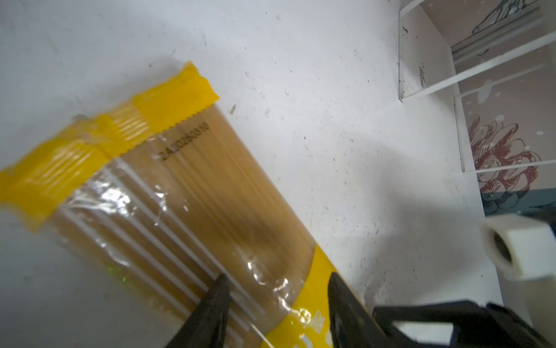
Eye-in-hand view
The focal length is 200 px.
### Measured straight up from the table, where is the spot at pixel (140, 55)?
0.0 centimetres

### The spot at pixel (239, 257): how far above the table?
1.8 centimetres

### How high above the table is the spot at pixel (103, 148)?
1.8 centimetres

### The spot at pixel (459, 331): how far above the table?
5.7 centimetres

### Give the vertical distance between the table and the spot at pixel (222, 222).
1.7 centimetres

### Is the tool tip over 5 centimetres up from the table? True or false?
false

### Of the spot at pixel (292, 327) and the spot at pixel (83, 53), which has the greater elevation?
the spot at pixel (292, 327)

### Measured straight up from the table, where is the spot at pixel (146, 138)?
1.8 centimetres

